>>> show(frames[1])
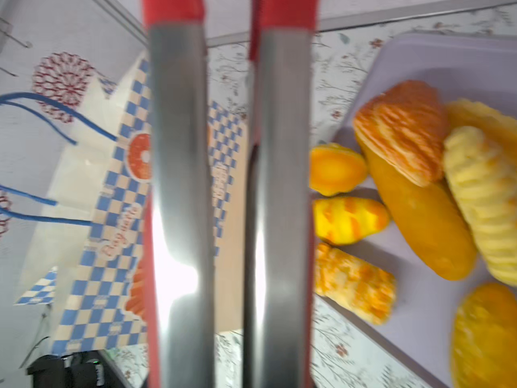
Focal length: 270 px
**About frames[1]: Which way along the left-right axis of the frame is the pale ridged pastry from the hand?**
right

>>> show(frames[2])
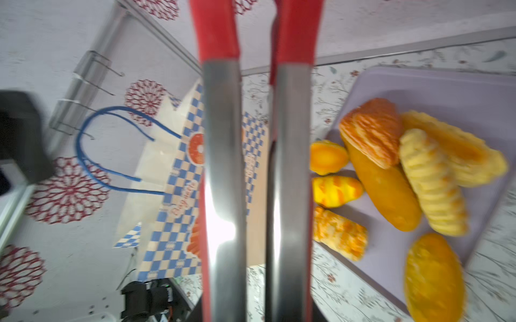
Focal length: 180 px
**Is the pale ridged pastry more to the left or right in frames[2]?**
right

